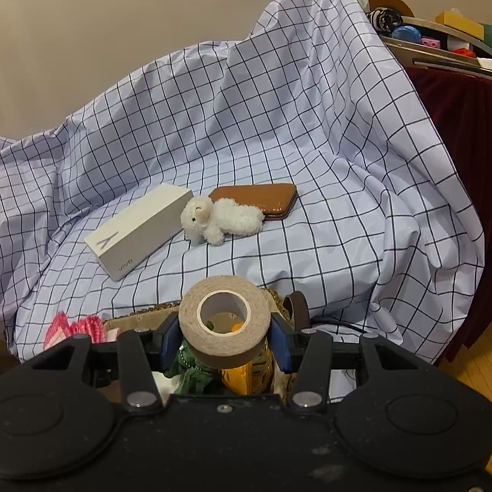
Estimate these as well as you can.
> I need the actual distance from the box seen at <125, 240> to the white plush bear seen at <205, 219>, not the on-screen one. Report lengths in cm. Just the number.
12
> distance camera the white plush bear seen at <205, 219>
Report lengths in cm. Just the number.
37
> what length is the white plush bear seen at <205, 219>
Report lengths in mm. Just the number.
110
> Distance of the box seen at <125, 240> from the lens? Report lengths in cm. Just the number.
39
